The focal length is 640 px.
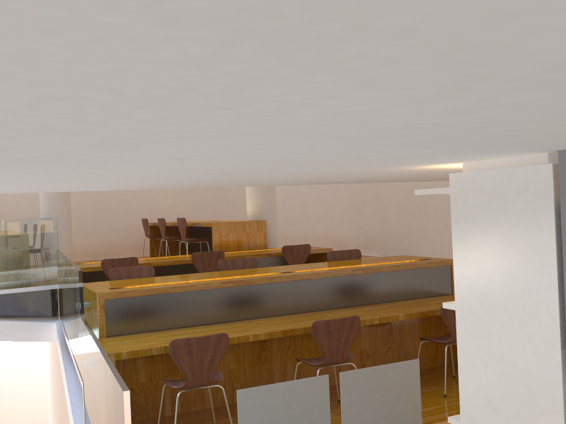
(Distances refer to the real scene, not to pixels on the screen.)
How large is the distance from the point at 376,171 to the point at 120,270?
12.2ft

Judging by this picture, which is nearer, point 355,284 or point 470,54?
point 470,54

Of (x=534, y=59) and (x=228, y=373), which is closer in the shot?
(x=534, y=59)

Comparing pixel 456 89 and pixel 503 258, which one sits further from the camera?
pixel 503 258

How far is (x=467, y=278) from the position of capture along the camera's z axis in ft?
5.76

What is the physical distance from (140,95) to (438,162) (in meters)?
1.31

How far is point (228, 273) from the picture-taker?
5.35m

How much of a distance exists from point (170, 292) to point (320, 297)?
1.26 m

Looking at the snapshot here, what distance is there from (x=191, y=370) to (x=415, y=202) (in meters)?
5.27

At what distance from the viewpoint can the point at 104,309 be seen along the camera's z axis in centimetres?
436

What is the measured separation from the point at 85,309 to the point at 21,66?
465 cm

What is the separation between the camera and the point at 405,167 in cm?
187

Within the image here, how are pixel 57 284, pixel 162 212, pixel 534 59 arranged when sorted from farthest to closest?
1. pixel 162 212
2. pixel 57 284
3. pixel 534 59

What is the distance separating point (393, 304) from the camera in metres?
5.35

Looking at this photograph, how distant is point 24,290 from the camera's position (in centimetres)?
701

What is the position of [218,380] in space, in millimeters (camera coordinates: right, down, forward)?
(-403, 1047, 3937)

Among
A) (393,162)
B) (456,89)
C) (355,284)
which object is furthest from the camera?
(355,284)

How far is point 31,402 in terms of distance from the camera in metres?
10.5

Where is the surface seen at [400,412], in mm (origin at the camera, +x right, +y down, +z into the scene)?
(572, 973, 3124)

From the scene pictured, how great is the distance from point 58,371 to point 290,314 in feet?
17.2

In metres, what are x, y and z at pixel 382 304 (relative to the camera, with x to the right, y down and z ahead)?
(0.82, 0.77, 5.33)

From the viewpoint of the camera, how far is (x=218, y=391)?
4694mm

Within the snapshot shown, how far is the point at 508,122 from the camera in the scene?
2.90 ft
